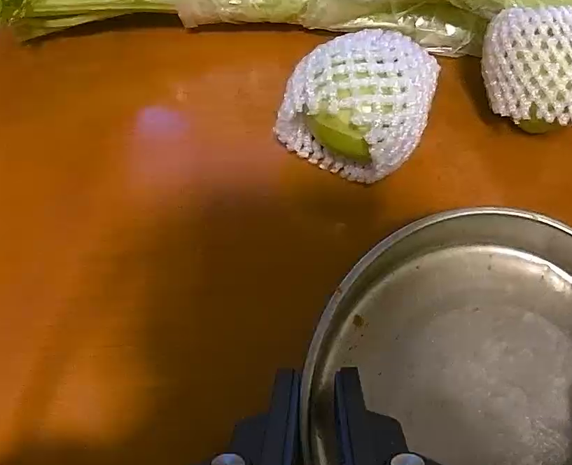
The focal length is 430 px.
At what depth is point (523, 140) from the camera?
19.2cm

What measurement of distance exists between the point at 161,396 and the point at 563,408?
138 millimetres

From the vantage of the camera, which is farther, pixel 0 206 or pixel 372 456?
pixel 0 206

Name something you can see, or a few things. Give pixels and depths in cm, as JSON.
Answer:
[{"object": "round wooden table", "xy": [59, 214], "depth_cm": 16.2}]

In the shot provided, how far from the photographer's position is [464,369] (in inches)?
5.02

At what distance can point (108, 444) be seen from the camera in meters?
0.118

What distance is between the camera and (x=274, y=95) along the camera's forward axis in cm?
19.8

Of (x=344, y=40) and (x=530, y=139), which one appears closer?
(x=344, y=40)

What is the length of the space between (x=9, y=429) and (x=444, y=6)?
10.54 inches

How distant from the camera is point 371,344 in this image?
0.130m

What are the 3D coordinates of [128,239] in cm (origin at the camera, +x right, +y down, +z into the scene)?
(-6.0, 0.2, 15.7)

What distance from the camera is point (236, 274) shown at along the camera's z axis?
150 millimetres

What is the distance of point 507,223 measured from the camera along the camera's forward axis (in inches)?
5.39

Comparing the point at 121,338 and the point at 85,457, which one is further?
the point at 121,338

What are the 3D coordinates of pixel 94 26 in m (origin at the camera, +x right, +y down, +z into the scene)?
(-0.125, -0.134, 0.236)

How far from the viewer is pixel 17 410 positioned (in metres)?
0.121

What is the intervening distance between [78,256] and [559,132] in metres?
0.242

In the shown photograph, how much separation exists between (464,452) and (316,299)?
0.072 m
